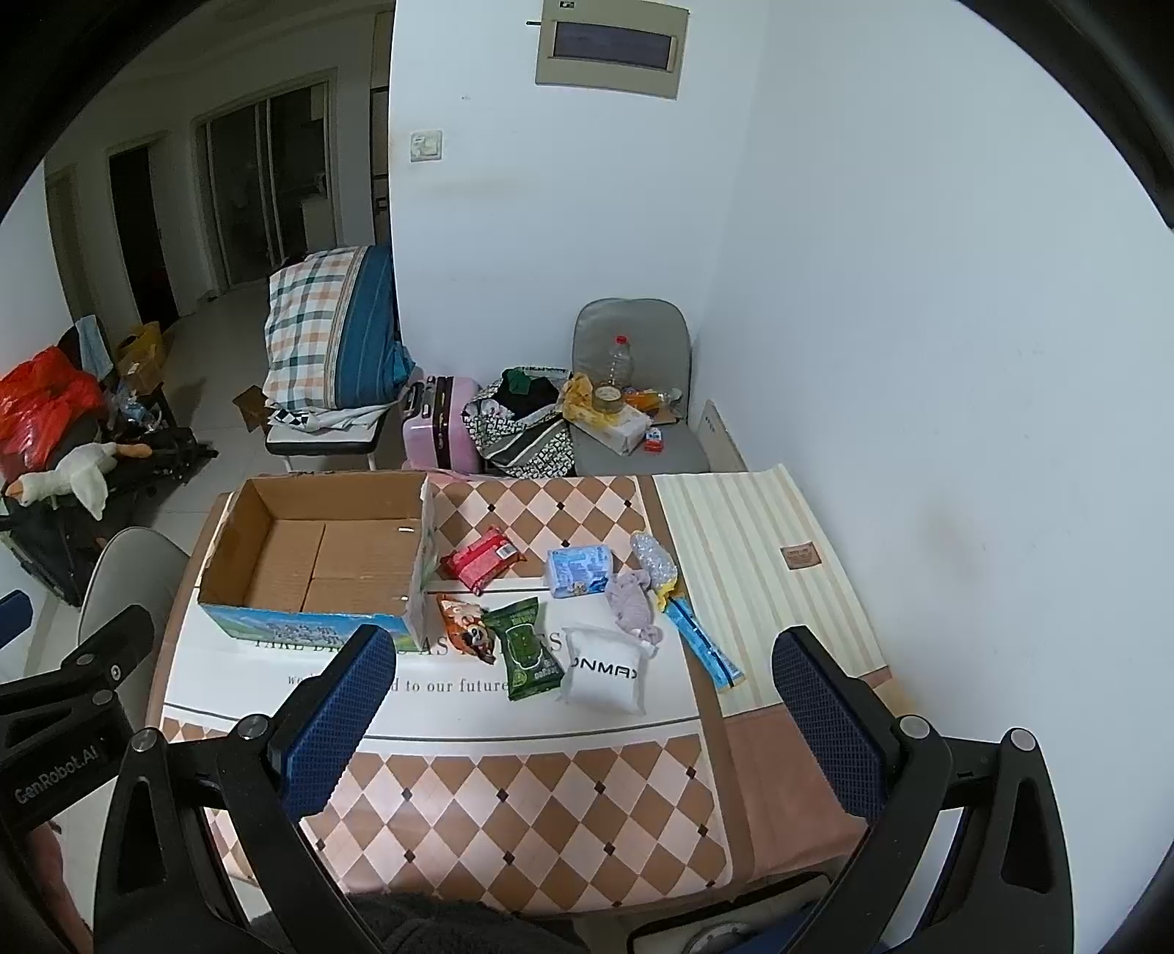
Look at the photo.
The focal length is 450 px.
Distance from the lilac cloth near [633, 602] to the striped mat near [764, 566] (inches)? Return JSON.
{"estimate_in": 10.1}
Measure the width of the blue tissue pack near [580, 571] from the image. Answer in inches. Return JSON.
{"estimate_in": 3.7}
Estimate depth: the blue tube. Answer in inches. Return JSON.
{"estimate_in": 22.7}
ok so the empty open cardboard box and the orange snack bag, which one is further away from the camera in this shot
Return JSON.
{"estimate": "empty open cardboard box"}
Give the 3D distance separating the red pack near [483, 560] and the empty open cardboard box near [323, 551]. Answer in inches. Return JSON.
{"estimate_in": 10.5}
